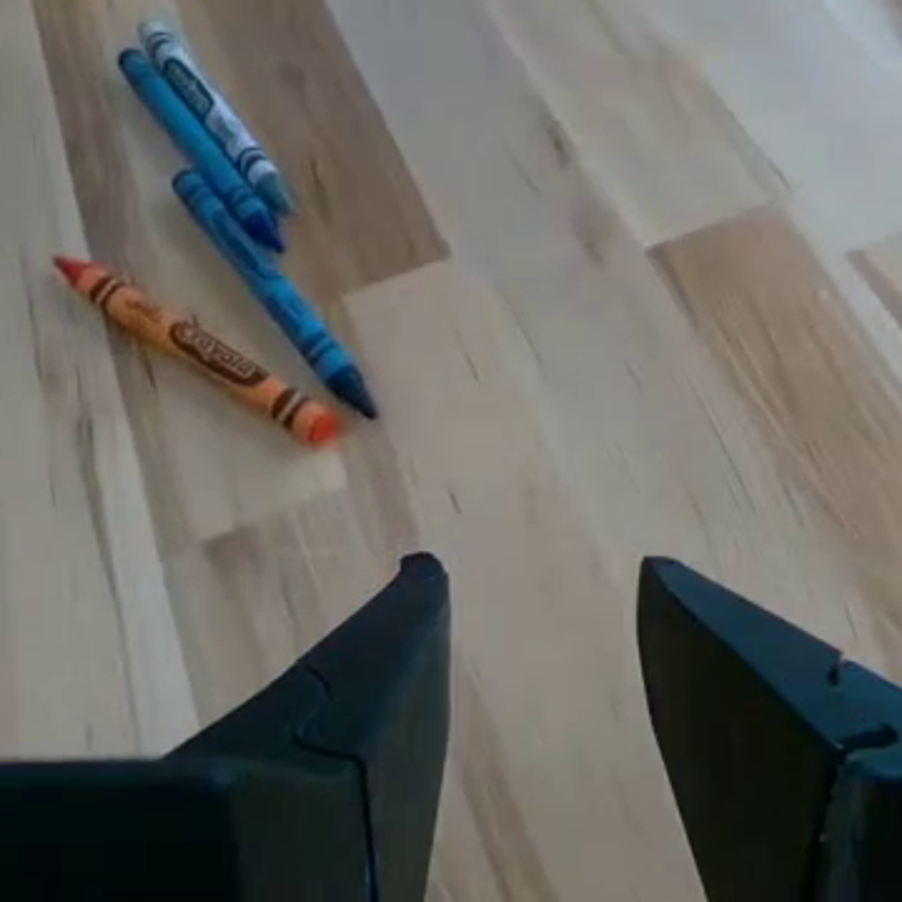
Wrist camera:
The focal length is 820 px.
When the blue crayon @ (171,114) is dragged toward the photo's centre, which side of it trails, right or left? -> left
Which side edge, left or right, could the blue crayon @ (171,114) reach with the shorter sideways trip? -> left
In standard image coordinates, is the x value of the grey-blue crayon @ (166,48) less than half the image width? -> yes
